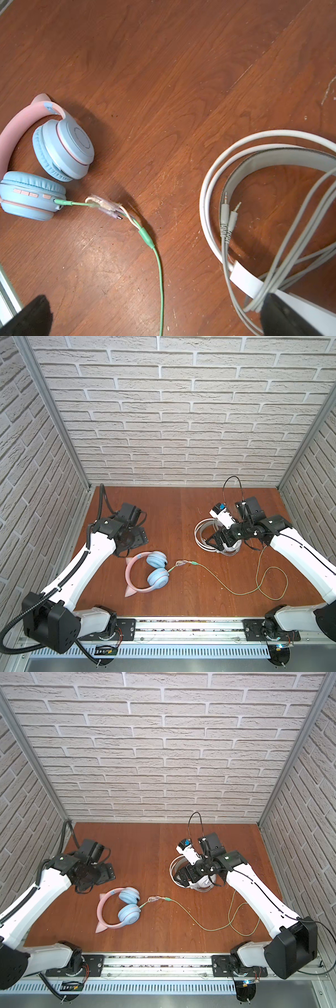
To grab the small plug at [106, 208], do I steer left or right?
left
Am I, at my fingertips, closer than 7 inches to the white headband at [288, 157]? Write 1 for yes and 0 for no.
0
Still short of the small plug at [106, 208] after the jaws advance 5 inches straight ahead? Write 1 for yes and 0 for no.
1
